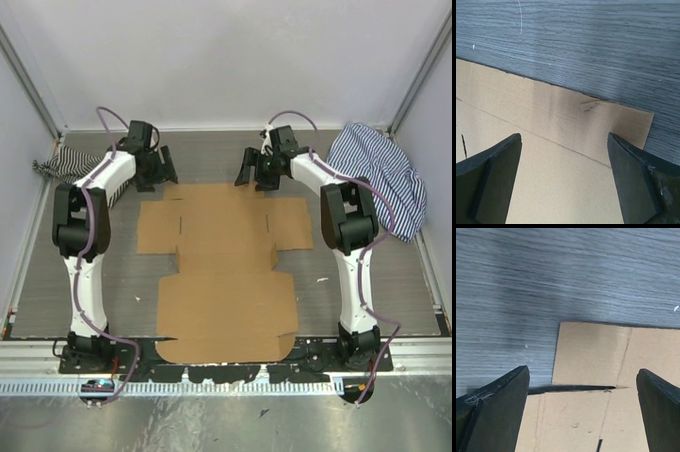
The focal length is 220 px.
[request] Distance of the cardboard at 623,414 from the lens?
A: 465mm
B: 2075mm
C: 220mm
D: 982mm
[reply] C
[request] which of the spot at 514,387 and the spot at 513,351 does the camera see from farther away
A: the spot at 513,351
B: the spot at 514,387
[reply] A
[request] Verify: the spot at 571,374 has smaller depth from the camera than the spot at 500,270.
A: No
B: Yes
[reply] A
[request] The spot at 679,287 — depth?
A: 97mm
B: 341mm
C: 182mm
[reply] C
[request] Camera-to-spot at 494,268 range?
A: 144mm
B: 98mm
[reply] A
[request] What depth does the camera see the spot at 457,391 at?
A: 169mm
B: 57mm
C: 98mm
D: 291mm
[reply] A
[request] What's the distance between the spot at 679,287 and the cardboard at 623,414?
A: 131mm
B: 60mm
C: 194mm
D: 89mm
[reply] A
